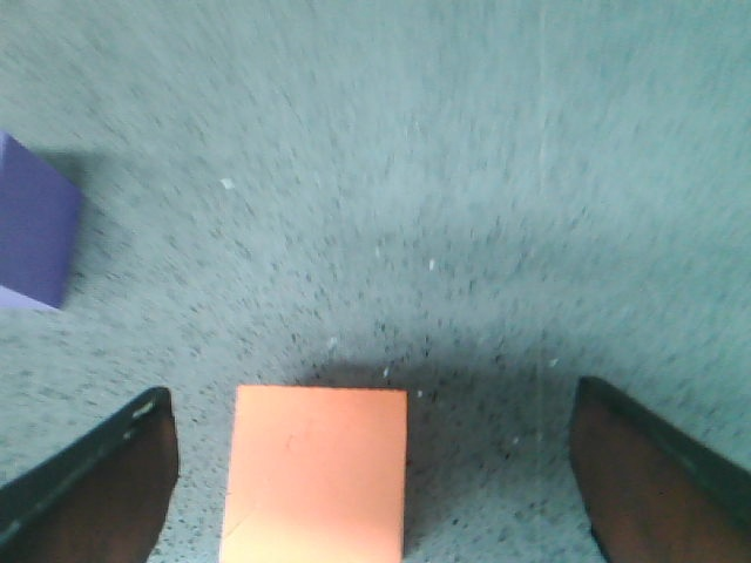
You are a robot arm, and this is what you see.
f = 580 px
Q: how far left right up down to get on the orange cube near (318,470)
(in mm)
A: 21 mm to the left and 58 mm down, roughly.
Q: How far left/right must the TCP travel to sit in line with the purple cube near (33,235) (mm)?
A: It's 149 mm to the left.
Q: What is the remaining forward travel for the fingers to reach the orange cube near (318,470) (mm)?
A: Roughly 56 mm ahead of the tips.
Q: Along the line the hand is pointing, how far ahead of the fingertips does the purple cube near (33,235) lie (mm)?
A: Around 139 mm to go.
